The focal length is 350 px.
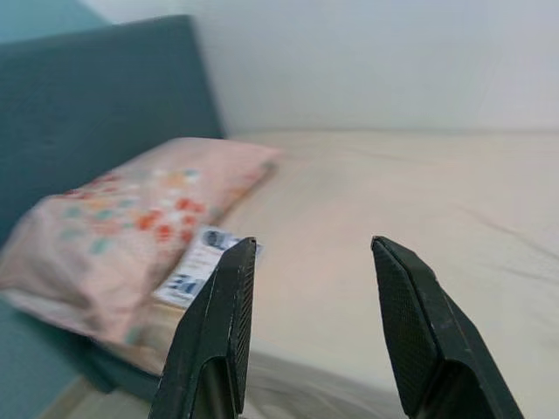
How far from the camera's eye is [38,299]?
2.436ft

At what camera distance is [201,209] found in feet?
2.63

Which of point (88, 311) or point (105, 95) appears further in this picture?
point (105, 95)

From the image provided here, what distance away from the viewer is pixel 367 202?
80.9cm

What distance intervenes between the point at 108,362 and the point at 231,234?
1.493ft

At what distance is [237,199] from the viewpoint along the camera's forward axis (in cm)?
91.1

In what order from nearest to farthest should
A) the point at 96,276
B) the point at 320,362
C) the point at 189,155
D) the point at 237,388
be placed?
the point at 237,388
the point at 320,362
the point at 96,276
the point at 189,155

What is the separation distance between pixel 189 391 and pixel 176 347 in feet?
0.04

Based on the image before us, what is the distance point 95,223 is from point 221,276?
0.70 m

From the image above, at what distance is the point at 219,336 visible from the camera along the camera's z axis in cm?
7.2

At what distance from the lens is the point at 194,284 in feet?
2.21

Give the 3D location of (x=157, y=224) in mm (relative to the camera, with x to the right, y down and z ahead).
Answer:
(-250, 40, 725)

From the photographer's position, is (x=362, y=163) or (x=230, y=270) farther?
(x=362, y=163)

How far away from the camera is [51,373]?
934 millimetres

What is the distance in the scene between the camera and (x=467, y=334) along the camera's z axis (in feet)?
0.23

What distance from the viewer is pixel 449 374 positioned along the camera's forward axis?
6.9 centimetres

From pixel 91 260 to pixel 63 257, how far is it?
0.07m

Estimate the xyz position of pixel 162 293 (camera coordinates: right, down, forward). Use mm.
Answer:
(-220, 165, 660)

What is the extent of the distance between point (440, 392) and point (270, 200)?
0.83 m

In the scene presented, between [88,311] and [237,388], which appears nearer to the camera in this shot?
[237,388]

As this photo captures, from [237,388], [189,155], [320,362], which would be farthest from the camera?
[189,155]

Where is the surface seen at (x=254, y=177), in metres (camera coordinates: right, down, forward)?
(-0.068, -0.073, 0.950)

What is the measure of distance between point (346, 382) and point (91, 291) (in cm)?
45.1
